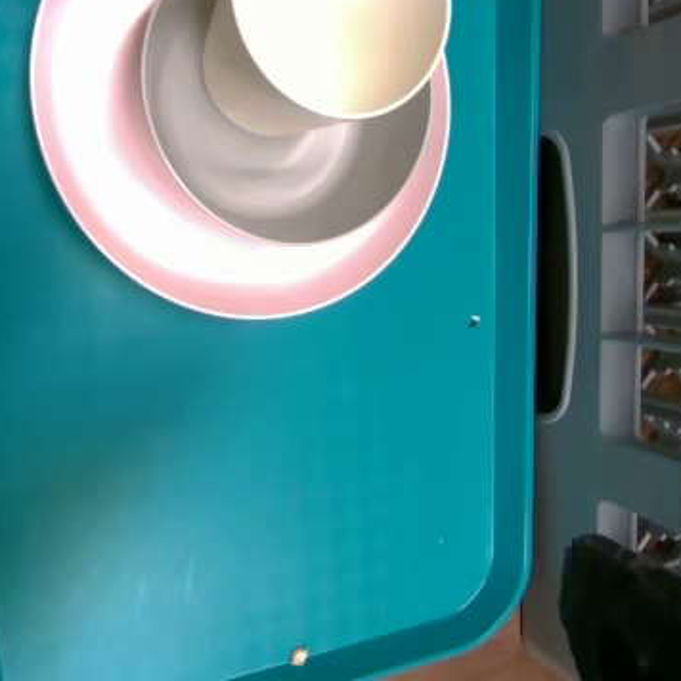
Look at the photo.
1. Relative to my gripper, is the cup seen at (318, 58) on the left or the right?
right
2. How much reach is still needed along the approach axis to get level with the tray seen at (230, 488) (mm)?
172 millimeters
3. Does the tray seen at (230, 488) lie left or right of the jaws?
left
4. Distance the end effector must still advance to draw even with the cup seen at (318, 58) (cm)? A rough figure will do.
14 centimeters
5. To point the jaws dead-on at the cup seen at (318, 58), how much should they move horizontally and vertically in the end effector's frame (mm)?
right by 17 millimeters, up by 65 millimeters
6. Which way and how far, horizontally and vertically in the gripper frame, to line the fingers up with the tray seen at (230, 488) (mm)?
left by 18 millimeters, down by 130 millimeters
